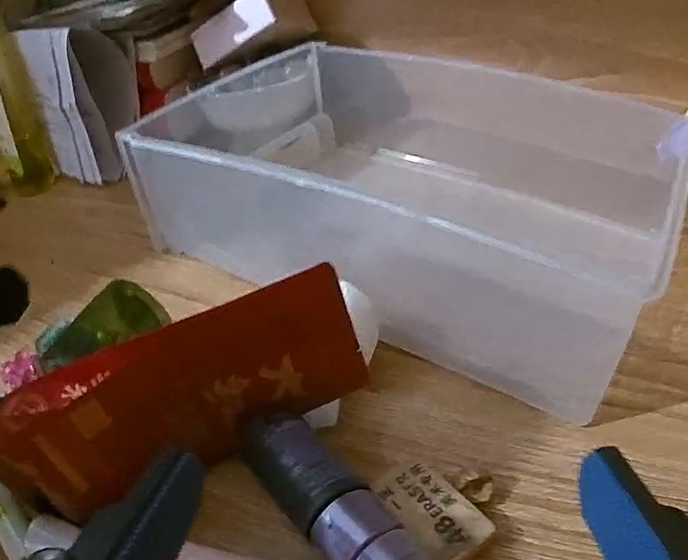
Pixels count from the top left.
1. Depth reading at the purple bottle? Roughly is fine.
Around 5in.
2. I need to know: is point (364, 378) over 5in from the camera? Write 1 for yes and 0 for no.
1
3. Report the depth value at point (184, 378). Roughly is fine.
Around 6in.
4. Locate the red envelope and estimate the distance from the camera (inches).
(175, 399), 6in
